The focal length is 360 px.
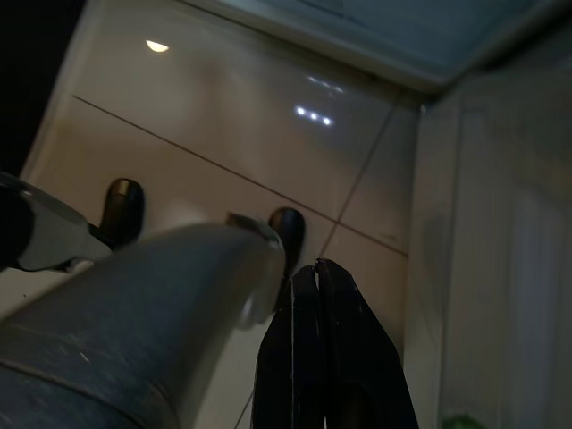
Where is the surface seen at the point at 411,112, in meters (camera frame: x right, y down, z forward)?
(0.216, -0.170, 0.624)

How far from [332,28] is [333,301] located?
1.824ft

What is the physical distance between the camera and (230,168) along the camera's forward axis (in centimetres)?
65.1

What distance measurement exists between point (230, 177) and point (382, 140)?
27.7cm

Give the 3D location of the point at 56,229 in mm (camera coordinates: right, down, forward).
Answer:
(-287, 24, 451)

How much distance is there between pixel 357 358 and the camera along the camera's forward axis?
6.9 centimetres

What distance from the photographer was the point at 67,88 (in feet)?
2.19

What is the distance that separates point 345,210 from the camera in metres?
0.64

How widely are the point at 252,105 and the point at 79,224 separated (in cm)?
34.0

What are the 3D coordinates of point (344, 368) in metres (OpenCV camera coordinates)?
(0.011, 0.029, 0.066)

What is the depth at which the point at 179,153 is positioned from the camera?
659 mm

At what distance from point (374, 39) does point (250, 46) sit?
8.86 inches

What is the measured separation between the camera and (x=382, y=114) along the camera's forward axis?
62.9cm

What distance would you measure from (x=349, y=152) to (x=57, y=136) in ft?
1.76

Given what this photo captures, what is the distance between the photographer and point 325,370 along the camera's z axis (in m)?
0.07

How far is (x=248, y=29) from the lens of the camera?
0.64 meters

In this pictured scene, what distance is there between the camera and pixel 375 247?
630 millimetres

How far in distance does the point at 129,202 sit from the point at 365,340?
645 millimetres
